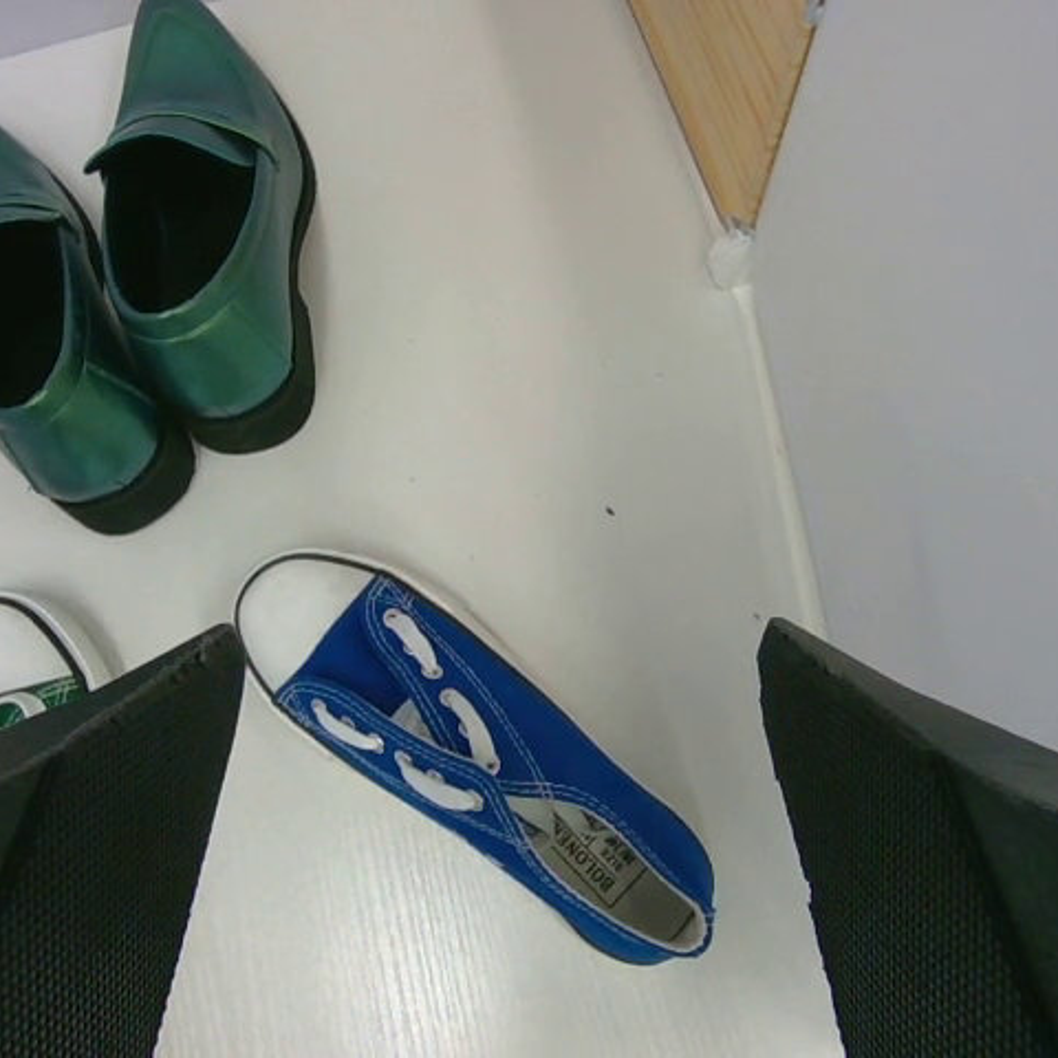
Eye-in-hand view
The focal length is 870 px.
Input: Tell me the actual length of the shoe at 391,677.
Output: around 24.1 centimeters
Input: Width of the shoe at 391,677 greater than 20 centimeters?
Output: no
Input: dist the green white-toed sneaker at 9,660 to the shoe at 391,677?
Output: around 17.7 centimeters
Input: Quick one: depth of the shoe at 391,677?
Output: around 37.6 centimeters
